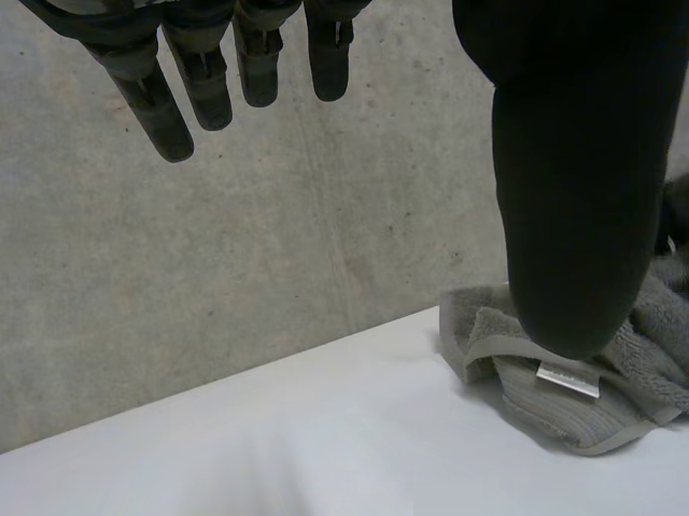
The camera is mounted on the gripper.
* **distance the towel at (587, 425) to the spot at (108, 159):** 24.5 inches.
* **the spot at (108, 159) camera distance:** 21.9 inches.
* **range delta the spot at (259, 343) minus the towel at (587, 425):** 11.6 inches.
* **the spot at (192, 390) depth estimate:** 24.1 inches.
